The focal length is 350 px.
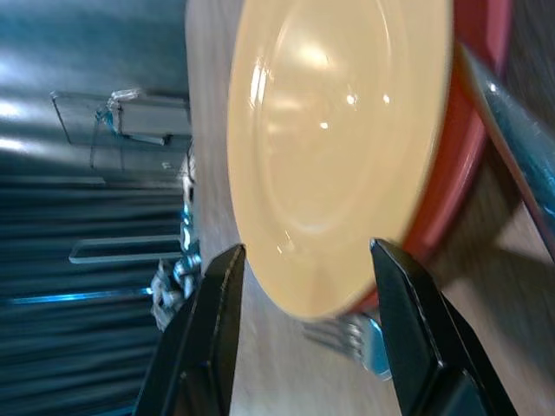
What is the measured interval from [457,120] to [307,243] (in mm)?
111

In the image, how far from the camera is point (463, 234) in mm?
110

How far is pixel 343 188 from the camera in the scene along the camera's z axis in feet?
0.532

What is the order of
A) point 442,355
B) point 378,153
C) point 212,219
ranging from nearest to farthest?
point 442,355 → point 378,153 → point 212,219

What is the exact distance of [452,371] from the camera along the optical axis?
65 millimetres

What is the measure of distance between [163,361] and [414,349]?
51 millimetres

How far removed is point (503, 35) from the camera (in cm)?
8.8

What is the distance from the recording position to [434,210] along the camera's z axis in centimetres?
10.4

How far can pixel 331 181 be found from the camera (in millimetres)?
173

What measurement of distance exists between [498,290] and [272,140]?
0.552 feet

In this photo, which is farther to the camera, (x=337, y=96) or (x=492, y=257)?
(x=337, y=96)

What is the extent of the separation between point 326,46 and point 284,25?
0.208ft

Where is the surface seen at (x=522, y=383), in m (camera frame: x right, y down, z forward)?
(0.064, 0.047, 0.093)

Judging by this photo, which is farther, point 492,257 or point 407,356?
point 492,257

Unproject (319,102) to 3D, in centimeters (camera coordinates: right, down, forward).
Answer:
(2.0, -5.4, 18.1)

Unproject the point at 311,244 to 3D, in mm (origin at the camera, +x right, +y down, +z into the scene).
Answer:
(16, 20, 186)

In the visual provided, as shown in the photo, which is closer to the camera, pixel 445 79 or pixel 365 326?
pixel 445 79

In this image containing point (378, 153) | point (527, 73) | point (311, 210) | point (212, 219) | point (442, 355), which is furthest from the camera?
point (212, 219)

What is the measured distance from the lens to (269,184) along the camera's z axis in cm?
24.3

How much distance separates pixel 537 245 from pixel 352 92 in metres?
0.087

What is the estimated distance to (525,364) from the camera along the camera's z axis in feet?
0.305

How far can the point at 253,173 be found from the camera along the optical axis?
25.7 centimetres

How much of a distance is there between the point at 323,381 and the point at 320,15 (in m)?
0.195
